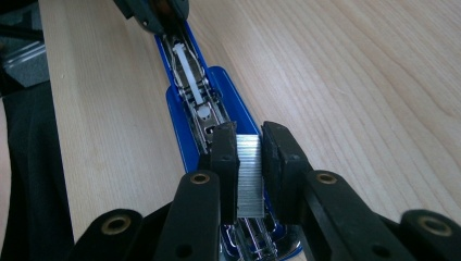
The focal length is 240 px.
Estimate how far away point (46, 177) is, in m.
0.216
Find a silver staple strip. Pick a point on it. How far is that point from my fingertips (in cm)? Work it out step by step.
Where the fingertips would meet: at (248, 144), depth ≈ 11.2 cm
Silver staple strip: at (250, 199), depth ≈ 9.3 cm
Forward = object depth − fingertip depth = 9.3 − 11.2 = -1.9 cm
Right of the fingertips ≈ -0.1 cm
Down from the fingertips ≈ 2.1 cm
Total distance = √(forward² + right² + down²) = √((-1.9)² + (-0.1)² + 2.1²) = 2.8 cm
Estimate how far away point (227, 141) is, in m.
0.085
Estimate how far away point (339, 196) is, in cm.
6.3
